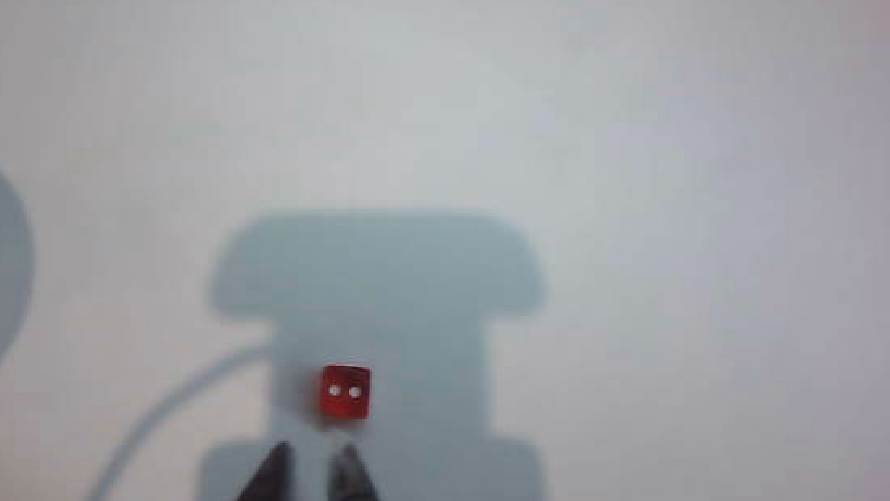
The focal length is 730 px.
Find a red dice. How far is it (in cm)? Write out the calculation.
Position in the image: (345, 382)
Endpoints: (321, 391), (369, 391)
Span in pixels = 369 − 321 = 48 px
Actual span ≈ 1.2 cm
Depth = focal length × actual span ÷ span in pixels = 730 × 1.2 ÷ 48 = 18.2 cm
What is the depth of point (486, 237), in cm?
20.5
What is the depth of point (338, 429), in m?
0.19
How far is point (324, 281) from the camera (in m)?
0.20
